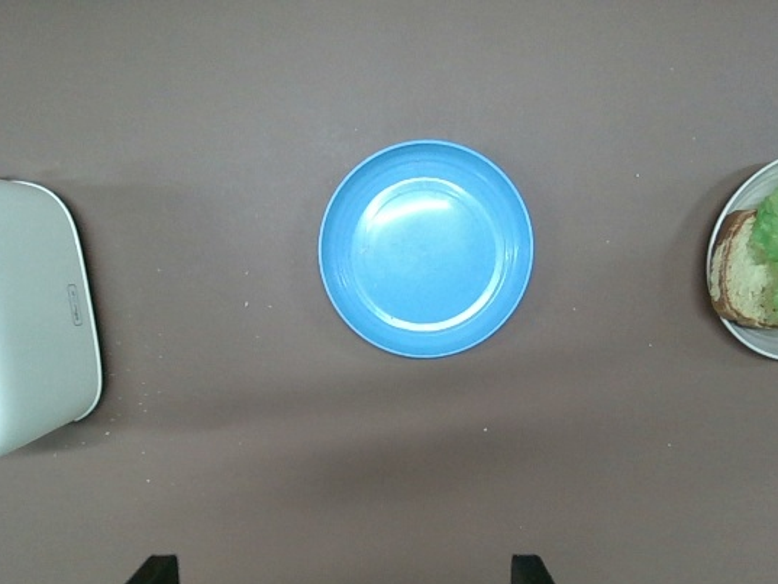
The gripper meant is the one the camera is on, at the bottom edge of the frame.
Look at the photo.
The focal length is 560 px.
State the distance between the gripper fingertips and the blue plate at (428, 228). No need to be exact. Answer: ~16 inches
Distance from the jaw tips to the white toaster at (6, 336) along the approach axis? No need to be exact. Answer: ~10 inches
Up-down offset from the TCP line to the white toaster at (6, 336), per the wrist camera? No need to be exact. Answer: up 2 inches
